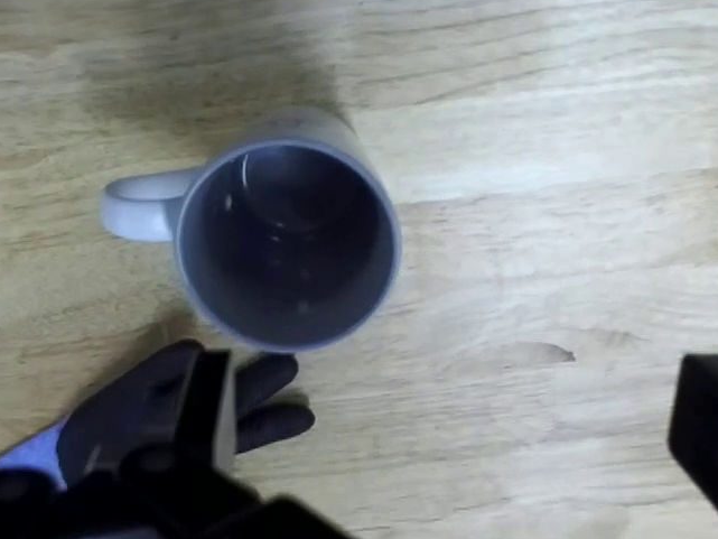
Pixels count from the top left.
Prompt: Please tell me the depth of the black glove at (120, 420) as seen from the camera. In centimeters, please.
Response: Approx. 44.8 cm

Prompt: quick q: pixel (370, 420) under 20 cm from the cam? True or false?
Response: False

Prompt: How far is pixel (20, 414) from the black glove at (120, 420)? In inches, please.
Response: Approx. 2.6 in

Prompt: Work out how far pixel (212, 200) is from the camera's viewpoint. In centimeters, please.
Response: Approx. 34.0 cm

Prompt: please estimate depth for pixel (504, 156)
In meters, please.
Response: Approx. 0.423 m

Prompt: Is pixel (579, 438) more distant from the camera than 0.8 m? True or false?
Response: False

